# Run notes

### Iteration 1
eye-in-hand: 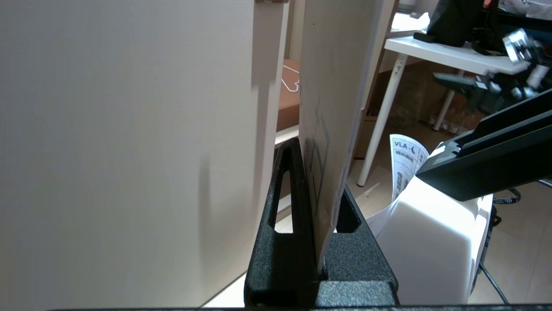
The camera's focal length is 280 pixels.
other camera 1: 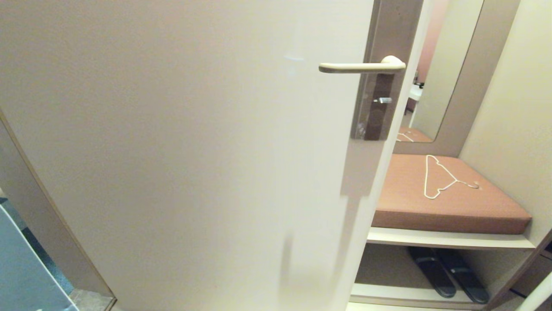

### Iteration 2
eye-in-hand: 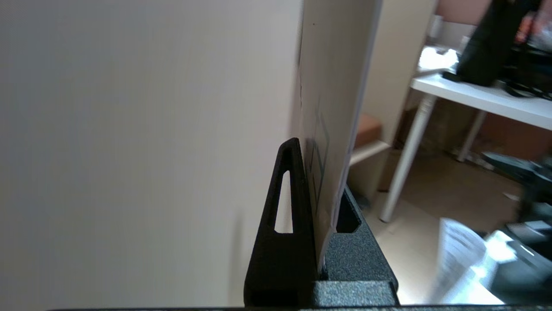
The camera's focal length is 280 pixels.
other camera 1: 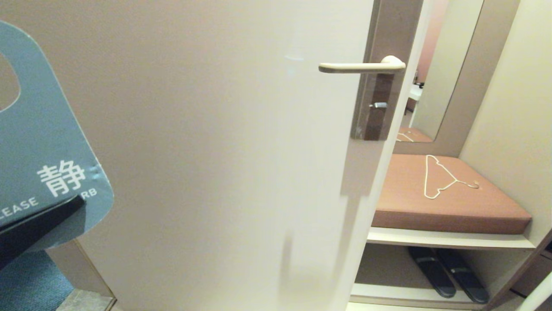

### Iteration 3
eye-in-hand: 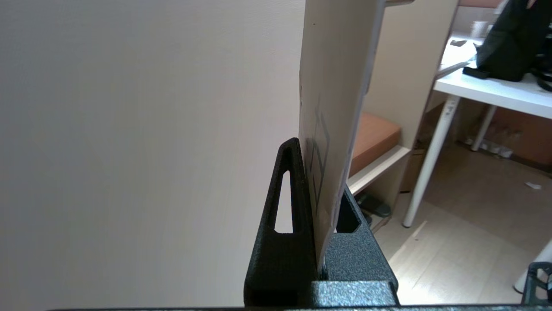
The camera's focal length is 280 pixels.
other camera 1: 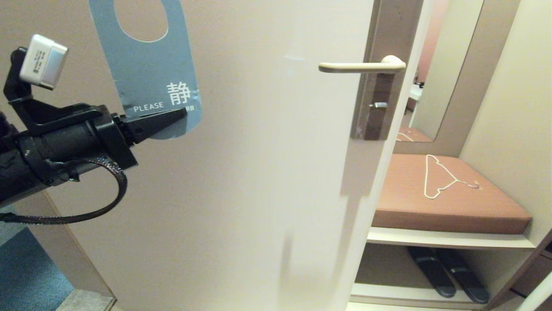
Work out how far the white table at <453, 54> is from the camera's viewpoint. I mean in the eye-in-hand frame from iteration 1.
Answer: approx. 917mm
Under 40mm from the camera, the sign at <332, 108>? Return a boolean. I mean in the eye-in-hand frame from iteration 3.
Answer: false
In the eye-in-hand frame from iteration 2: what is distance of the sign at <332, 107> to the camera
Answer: approx. 77mm
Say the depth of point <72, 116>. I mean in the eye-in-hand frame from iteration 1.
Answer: approx. 392mm
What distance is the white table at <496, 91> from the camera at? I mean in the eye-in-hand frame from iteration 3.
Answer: approx. 864mm
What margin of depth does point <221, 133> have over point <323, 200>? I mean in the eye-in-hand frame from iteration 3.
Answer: approx. 228mm
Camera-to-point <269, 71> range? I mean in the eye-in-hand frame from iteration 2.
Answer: approx. 496mm
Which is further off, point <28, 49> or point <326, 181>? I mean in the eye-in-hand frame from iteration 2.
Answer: point <28, 49>
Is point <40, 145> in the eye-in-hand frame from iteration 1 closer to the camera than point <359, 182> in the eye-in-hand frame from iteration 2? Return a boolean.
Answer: true
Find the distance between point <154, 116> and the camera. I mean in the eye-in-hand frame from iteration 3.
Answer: approx. 248mm
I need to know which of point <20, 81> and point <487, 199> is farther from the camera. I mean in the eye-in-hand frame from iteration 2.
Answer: point <487, 199>
